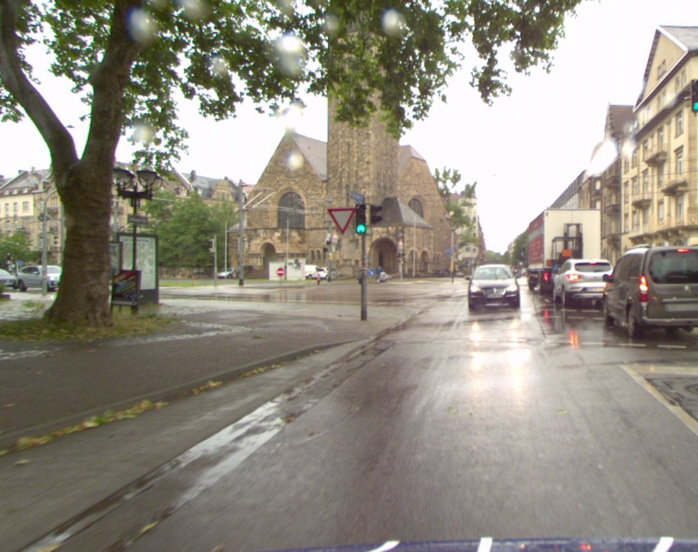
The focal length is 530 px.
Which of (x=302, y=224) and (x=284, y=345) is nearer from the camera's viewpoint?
(x=284, y=345)

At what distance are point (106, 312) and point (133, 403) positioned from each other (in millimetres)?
6748

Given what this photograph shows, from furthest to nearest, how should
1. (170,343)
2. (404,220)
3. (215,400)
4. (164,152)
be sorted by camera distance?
(404,220) → (164,152) → (170,343) → (215,400)

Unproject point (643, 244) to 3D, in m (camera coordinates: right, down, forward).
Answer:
(30.53, -3.25, 49.78)

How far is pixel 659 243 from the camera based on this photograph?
44783 mm

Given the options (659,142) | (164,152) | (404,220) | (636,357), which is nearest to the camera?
(636,357)

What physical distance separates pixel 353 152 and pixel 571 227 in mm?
53363

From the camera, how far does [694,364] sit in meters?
7.26

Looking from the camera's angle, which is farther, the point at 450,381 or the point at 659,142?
the point at 659,142

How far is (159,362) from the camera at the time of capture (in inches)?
377

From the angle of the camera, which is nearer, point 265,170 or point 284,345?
point 284,345

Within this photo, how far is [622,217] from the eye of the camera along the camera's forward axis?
59.3 meters

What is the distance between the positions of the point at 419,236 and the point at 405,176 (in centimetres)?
1377

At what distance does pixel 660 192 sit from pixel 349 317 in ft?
138

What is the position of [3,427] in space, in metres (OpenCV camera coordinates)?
(-3.18, 1.47, 6.26)

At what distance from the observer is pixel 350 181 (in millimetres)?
72810

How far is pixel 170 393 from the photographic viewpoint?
287 inches

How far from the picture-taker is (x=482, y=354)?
949 cm

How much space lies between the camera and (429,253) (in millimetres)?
71708

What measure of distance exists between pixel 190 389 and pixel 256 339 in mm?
4805

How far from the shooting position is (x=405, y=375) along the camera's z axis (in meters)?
8.11

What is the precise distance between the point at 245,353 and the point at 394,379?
3.21 m

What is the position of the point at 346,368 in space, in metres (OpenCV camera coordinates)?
(0.06, 1.50, 9.08)
